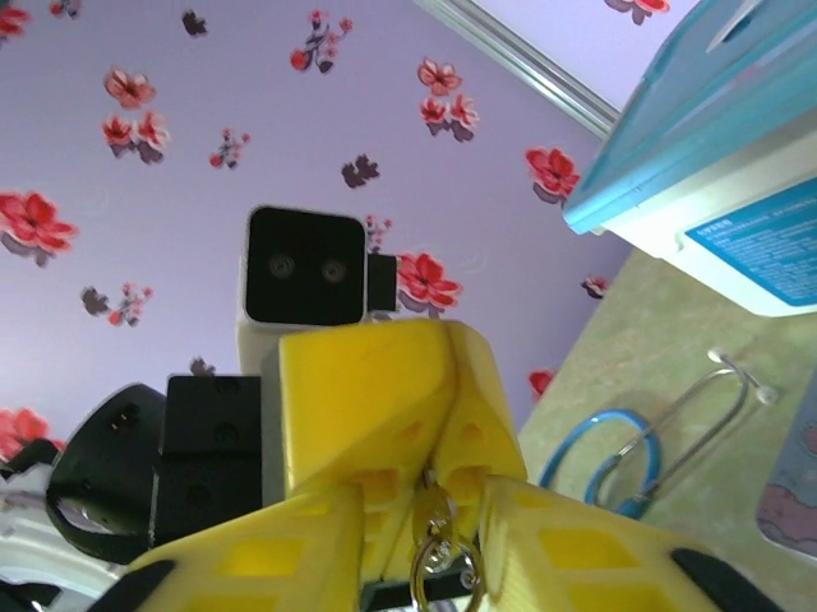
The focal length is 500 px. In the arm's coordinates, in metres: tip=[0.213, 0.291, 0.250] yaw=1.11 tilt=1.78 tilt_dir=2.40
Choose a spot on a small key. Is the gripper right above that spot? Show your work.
Small key: pixel (432, 497)
Where the gripper would land: (421, 501)
Offset right in the image ≈ 0.001 m
Offset up in the image ≈ 0.000 m
Image right, in the arm's axes = (cos(yaw), sin(yaw)) = (cos(1.11), sin(1.11)) = (0.445, 0.896)
Image up, in the arm's axes = (-sin(yaw), cos(yaw)) = (-0.896, 0.445)
Move = offset right × image right + offset up × image up = 0.001 × (0.445, 0.896) + 0.000 × (-0.896, 0.445) = (0.000, 0.001) m
Goal = tip + move = (0.213, 0.291) + (0.000, 0.001) = (0.213, 0.292) m
Distance to move = √(0.000² + 0.001²) = 0.001 m
Lined up (within 0.02 m)? 0.001 < 0.02, so yes
